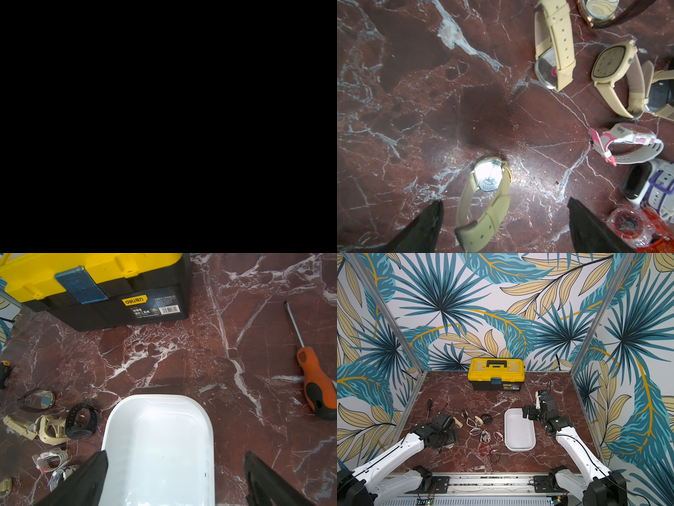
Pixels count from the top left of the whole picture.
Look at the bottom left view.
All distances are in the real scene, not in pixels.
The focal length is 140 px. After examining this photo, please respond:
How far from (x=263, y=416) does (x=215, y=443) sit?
0.280ft

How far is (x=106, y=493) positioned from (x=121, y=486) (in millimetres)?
33

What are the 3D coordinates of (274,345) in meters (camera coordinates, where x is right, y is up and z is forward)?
(0.186, 0.056, 0.245)

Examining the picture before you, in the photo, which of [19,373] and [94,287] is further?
[19,373]

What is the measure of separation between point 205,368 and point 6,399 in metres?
0.595

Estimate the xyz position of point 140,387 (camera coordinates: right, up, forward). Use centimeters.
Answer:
(-5.9, -1.6, 30.6)

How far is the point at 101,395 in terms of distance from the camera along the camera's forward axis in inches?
13.16

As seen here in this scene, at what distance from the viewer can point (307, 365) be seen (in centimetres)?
20.5

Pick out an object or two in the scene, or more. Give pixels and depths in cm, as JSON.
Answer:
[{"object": "tray", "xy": [159, 420], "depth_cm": 26.5}]

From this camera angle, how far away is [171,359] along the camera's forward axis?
0.302 m

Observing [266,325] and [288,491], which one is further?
[266,325]

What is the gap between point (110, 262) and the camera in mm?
204

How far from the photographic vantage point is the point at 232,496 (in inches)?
8.06

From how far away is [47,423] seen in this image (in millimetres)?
289

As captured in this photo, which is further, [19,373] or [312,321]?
[19,373]

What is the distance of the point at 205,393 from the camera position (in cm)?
25.9

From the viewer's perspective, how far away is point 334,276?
0.245 meters

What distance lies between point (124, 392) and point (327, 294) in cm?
41.9
